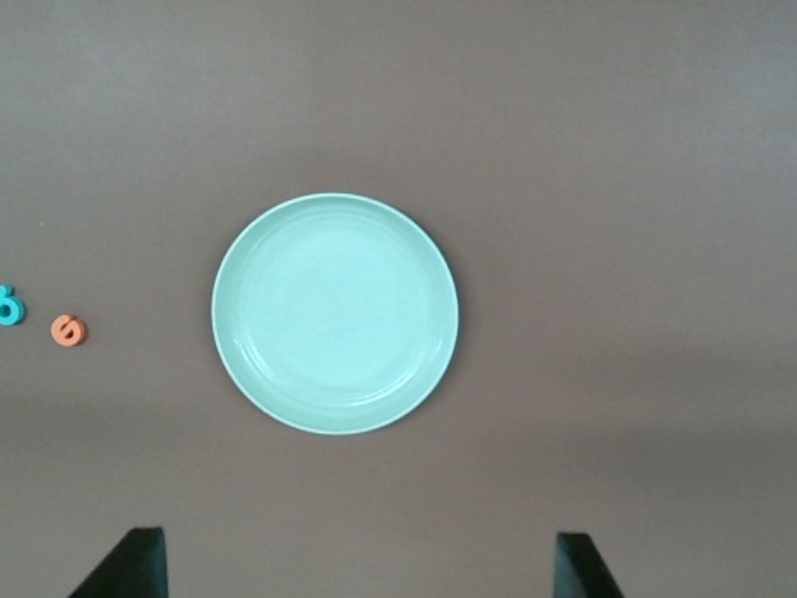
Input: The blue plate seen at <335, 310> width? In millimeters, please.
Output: Approx. 197 mm
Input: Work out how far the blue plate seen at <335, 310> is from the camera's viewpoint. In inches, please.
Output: Approx. 21.7 in
